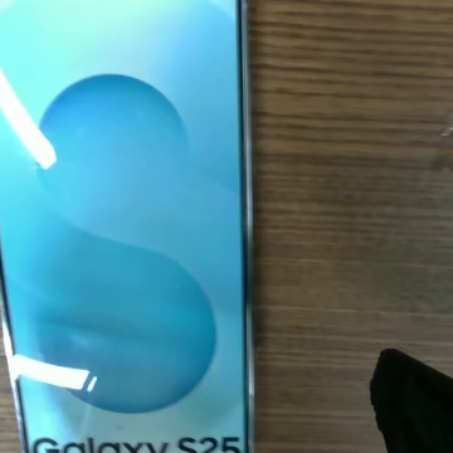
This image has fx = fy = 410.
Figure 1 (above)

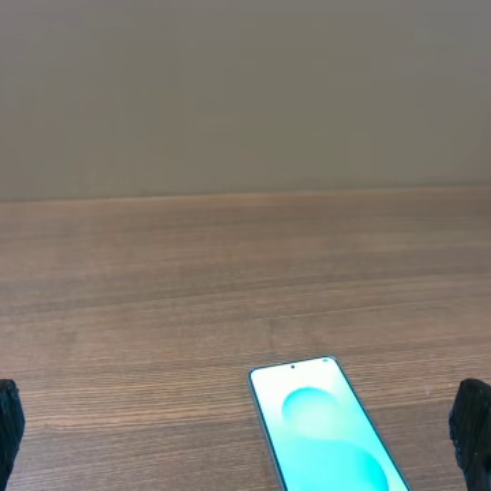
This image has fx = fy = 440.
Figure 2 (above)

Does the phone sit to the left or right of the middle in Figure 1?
left
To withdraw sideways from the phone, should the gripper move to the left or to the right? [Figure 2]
left
